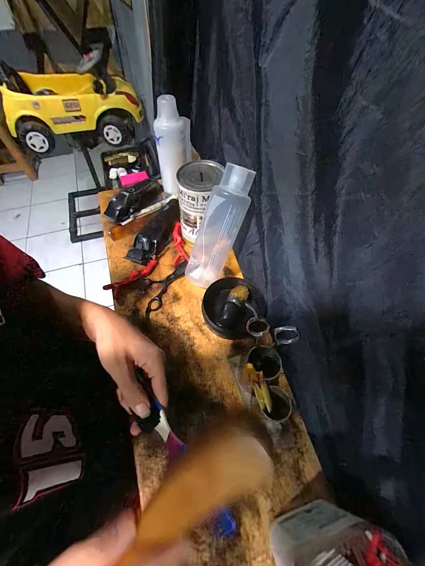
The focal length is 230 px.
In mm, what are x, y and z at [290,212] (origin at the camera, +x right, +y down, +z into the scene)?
(115, -108, 365)

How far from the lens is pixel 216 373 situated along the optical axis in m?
0.35

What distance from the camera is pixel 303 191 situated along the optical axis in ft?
1.12

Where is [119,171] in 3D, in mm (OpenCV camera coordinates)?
(-477, -560, 1111)

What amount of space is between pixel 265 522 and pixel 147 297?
34.0 cm

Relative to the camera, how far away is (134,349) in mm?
248

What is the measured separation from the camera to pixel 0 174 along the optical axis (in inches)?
73.43

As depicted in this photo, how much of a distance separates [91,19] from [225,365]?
2843mm

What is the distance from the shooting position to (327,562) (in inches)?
8.15

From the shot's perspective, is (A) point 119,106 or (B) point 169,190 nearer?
(B) point 169,190

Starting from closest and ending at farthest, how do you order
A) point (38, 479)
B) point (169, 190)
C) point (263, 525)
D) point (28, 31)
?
point (38, 479) < point (263, 525) < point (169, 190) < point (28, 31)

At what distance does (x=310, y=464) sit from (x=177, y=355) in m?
0.22

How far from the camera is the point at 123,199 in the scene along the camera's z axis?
1.617 ft

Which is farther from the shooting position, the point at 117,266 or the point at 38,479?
the point at 117,266

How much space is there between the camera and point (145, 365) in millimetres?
250

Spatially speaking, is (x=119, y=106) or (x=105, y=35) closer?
(x=119, y=106)

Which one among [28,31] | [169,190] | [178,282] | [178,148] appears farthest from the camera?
[28,31]

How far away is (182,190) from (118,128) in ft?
4.07

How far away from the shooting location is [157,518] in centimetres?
16.0

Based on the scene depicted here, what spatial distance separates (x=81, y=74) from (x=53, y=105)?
0.29 m

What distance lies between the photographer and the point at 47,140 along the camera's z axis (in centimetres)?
112.0

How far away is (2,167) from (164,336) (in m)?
2.57

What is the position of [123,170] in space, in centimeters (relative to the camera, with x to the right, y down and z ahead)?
(-45.7, -56.3, 110.7)
